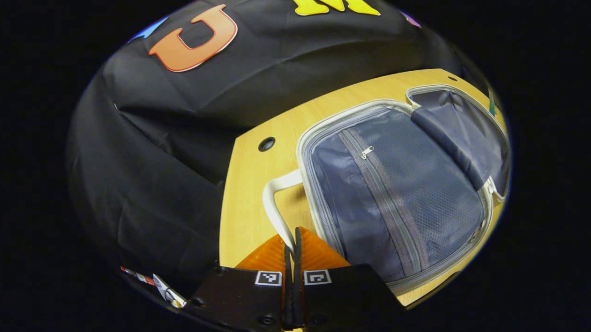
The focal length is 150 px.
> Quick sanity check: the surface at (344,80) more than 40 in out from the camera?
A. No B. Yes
A
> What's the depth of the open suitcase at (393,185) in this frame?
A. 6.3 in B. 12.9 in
A
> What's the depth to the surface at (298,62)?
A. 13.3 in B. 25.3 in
A
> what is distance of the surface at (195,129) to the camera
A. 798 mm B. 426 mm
B
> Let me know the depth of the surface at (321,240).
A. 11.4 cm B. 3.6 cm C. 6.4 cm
A
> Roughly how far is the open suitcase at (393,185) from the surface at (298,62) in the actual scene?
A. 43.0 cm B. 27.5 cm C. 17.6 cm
A
